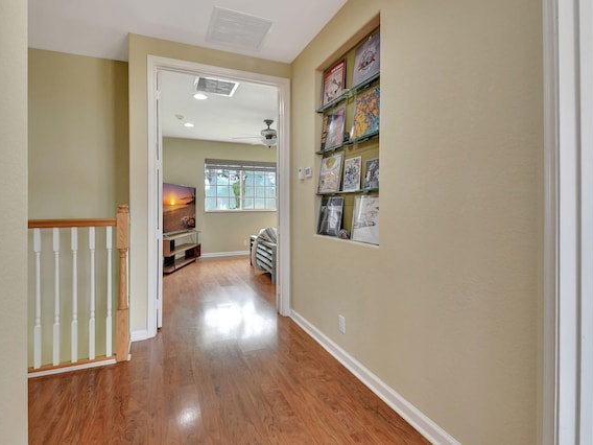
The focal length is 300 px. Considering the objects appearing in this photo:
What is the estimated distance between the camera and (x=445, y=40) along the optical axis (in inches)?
55.3

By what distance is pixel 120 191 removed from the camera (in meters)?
3.08

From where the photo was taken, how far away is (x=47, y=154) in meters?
2.84

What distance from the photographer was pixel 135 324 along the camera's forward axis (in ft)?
8.32

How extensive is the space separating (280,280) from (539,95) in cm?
250

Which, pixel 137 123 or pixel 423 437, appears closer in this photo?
pixel 423 437

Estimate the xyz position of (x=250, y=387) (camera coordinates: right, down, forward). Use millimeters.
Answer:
(-290, 1019, 1873)

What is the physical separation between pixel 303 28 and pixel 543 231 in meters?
2.27

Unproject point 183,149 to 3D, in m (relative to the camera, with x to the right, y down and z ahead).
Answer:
(-2.47, -1.58, 6.53)

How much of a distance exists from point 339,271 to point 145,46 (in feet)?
8.09

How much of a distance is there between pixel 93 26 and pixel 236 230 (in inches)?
196

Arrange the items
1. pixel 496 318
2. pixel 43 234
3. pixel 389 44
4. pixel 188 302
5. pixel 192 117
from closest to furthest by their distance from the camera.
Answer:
1. pixel 496 318
2. pixel 389 44
3. pixel 43 234
4. pixel 188 302
5. pixel 192 117

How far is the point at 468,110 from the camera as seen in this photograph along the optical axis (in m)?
1.30

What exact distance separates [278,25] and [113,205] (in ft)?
7.58

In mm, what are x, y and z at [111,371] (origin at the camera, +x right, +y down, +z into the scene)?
(-1270, 1018, 2038)

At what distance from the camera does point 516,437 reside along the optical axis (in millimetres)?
1130

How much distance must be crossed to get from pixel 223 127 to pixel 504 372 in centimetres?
552

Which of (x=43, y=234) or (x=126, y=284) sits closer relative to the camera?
(x=126, y=284)

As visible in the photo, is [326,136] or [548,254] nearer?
[548,254]

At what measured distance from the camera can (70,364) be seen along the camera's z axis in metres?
2.05

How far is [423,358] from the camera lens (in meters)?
1.52

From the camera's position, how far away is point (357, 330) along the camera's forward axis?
2041 mm

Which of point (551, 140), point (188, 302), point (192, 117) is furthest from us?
point (192, 117)
